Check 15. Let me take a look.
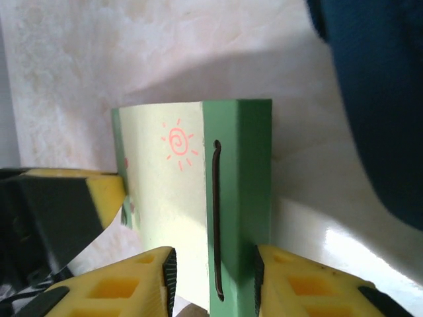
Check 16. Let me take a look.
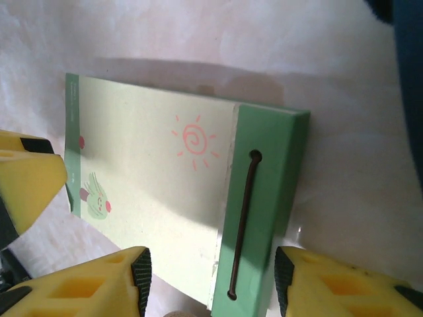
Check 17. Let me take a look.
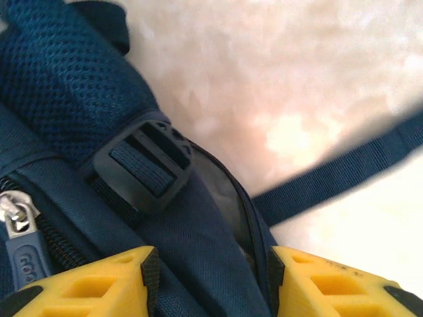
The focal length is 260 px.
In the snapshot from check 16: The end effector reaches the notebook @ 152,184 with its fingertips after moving 27 mm left, 12 mm up and 33 mm forward.
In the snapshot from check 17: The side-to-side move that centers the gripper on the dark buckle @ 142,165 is 29 mm left.
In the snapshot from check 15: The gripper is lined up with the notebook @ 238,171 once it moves 8 mm right and 32 mm up.
